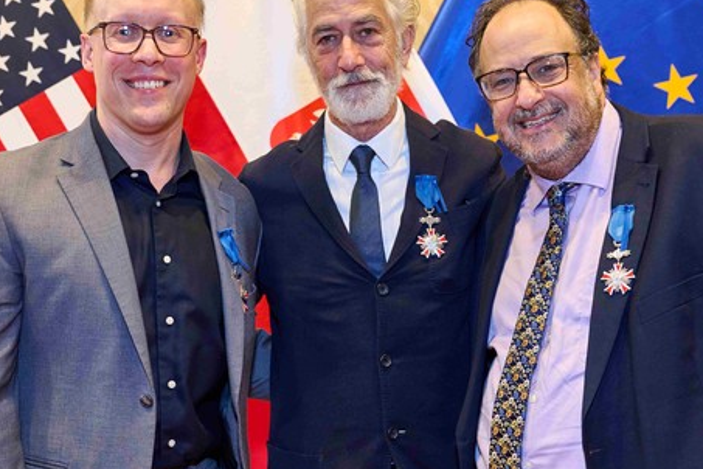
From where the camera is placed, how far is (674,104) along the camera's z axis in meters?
3.11

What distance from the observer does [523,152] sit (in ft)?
6.80

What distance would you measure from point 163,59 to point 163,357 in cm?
61

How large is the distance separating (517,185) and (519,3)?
38cm

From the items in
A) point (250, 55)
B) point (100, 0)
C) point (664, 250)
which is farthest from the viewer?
point (250, 55)

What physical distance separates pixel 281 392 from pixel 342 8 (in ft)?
2.91

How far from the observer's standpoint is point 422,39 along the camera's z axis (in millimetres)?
3361

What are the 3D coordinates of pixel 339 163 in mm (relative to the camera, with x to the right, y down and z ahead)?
(-28, -162, 2377)

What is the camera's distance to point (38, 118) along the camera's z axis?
3084mm

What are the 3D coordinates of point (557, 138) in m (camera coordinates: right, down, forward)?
(0.41, -0.19, 2.03)

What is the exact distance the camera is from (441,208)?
2.29 meters

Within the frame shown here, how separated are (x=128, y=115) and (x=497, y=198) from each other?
0.82 metres

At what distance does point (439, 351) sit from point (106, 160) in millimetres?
808

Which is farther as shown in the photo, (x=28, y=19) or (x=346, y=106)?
(x=28, y=19)

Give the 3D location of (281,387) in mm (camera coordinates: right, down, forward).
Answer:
(-158, 345, 2314)

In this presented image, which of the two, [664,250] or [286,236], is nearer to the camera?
[664,250]

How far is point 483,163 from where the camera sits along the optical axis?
2417 mm

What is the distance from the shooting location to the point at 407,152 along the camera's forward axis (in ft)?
7.86

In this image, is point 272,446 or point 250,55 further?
point 250,55

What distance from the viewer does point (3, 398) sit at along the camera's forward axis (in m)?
1.91

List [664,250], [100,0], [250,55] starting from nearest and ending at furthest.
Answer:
1. [664,250]
2. [100,0]
3. [250,55]

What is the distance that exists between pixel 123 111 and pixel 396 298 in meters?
0.69

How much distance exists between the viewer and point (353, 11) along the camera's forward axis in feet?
7.81
